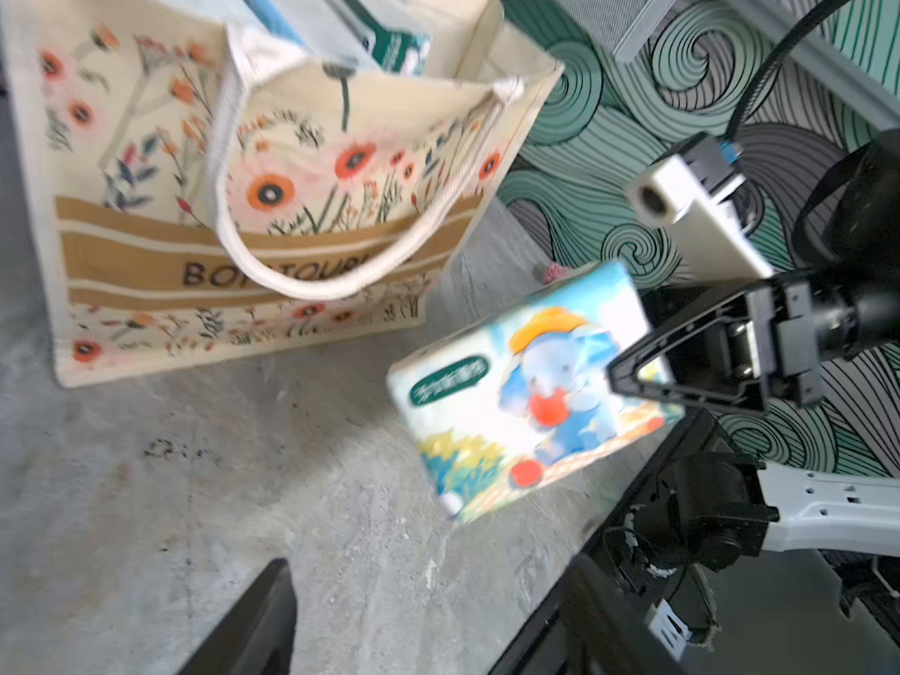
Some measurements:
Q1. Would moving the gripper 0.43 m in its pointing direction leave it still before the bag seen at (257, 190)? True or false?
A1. false

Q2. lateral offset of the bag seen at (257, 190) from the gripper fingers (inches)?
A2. Around 4.1 in to the left.

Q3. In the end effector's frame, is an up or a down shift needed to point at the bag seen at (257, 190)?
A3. It's up.

